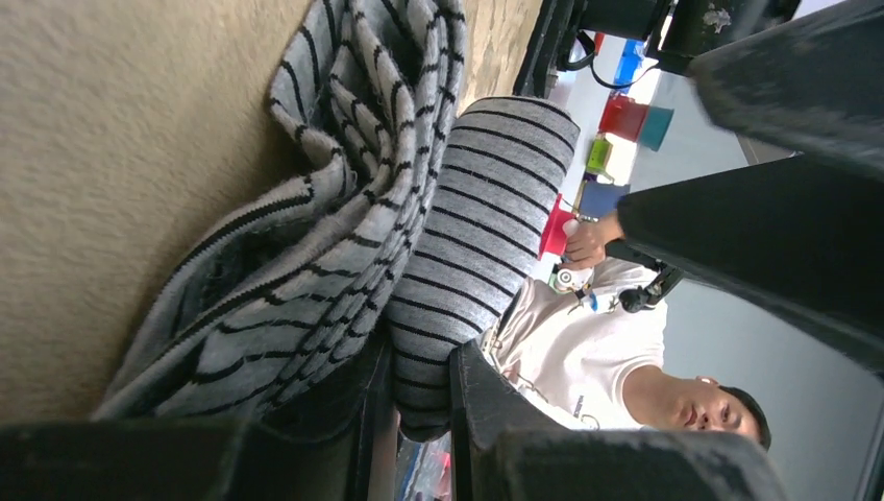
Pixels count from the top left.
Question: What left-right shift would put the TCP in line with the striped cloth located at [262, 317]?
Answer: left: 20 millimetres

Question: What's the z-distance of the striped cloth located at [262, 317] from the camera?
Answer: ~66 millimetres

